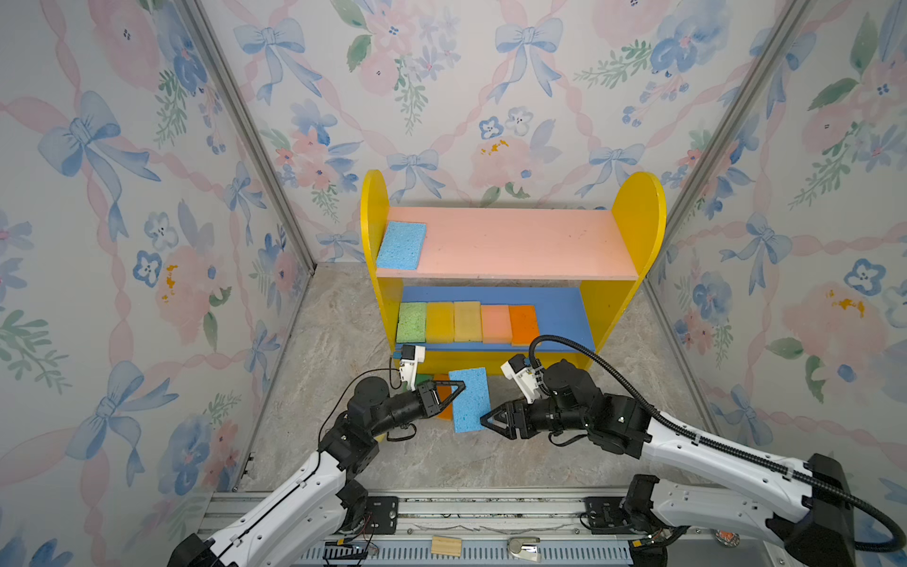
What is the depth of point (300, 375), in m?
0.968
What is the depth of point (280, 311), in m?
1.086
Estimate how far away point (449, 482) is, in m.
0.801
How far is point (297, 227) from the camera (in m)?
1.127
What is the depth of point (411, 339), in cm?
85.2
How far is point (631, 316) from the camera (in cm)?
110.1
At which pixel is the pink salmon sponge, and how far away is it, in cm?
(496, 329), 85.9 cm
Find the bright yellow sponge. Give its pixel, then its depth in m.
(440, 327), 0.873 m
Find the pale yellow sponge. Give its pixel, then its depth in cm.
(467, 314), 89.2 cm
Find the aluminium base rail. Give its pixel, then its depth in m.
(563, 528), 0.744 m
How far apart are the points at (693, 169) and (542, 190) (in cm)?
41.5
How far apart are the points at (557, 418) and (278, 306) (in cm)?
88.8
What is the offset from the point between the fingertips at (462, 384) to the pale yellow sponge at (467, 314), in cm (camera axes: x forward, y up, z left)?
16.9, 13.6, -1.5
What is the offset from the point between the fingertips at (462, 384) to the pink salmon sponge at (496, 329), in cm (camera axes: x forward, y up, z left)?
13.5, 10.2, -8.5
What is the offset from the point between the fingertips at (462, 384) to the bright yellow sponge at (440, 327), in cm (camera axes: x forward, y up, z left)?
14.9, 10.7, 5.2
